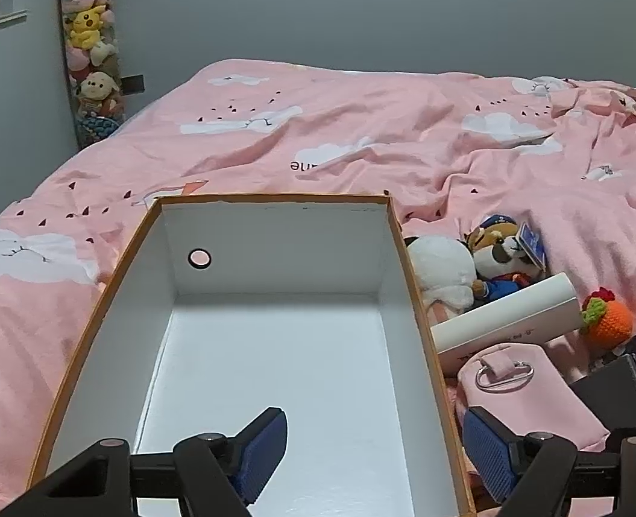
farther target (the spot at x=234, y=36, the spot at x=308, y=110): the spot at x=234, y=36
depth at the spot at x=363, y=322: 43.6 cm
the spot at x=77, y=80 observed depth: 186.1 cm
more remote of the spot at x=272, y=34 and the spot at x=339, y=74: the spot at x=272, y=34
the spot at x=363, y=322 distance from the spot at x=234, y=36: 196.8 cm
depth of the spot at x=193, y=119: 89.6 cm
